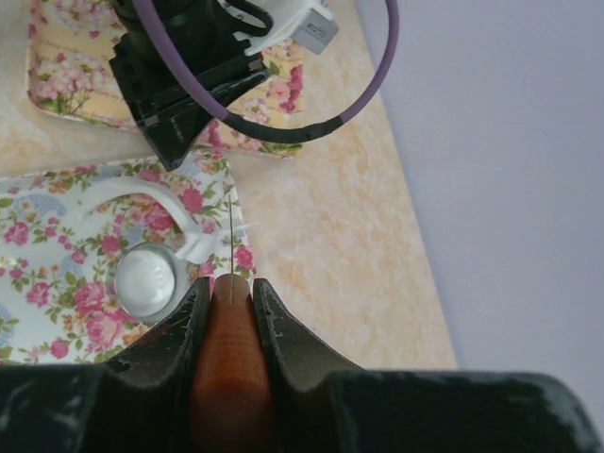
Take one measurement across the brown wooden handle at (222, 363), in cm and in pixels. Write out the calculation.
True span ≈ 1.3 cm
Endpoints: (197, 365), (264, 362)
Span in the image = √((264 − 197)² + (365 − 362)²) = 67 px
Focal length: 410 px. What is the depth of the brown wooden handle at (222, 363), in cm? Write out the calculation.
Depth = focal length × true span ÷ span in the image = 410 × 1.3 ÷ 67 = 8.0 cm
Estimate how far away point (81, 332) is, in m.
0.356
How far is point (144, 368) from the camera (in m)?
0.071
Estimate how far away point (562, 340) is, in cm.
50.3
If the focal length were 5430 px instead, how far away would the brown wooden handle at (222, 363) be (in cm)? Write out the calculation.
Depth = focal length × true span ÷ span in the image = 5430 × 1.3 ÷ 67 = 105.4 cm
